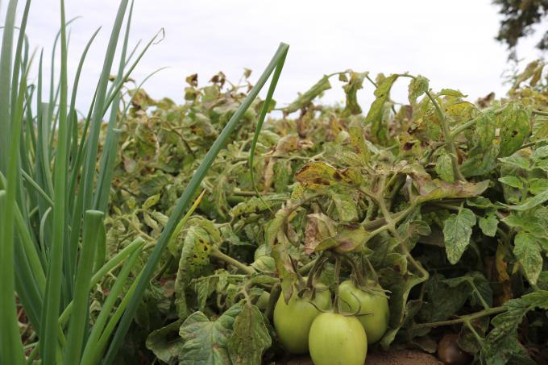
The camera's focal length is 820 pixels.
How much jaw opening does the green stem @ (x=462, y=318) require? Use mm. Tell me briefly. To fit around the green stem @ (x=462, y=318), the fingers should spread 6 mm.
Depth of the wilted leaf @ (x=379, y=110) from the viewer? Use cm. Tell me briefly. The wilted leaf @ (x=379, y=110) has a depth from the camera of 92 cm.
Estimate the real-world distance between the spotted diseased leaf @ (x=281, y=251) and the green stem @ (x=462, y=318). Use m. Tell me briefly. The Euclidean distance from the spotted diseased leaf @ (x=281, y=251) to the green stem @ (x=462, y=318) measures 0.21 m.
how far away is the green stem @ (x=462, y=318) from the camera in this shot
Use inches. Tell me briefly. Looking through the camera, the green stem @ (x=462, y=318) is about 33 in away.
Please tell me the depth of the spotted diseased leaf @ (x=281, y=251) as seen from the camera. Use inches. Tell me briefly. Seen from the camera, the spotted diseased leaf @ (x=281, y=251) lies at a depth of 30 in.
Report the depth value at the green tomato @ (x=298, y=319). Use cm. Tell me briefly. The green tomato @ (x=298, y=319) has a depth from the camera of 78 cm.
